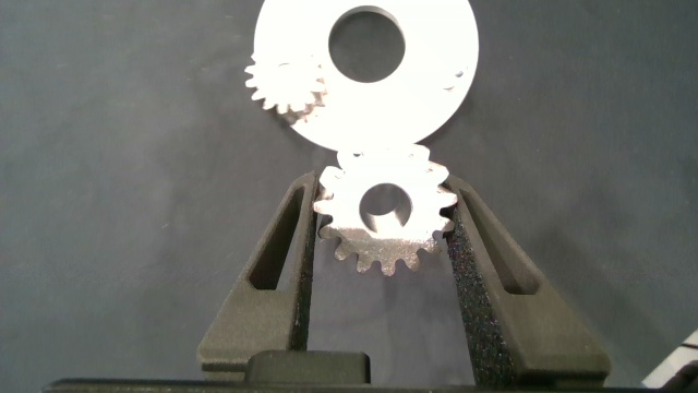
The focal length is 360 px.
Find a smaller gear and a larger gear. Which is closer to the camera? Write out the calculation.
Smaller gear: at (287, 81), depth ≈ 19.1 cm
Larger gear: at (384, 235), depth ≈ 10.3 cm
Depths: 10.3 < 19.1
Closer: larger gear
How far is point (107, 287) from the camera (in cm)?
22.2
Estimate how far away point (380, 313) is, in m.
0.222
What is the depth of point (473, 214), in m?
0.101
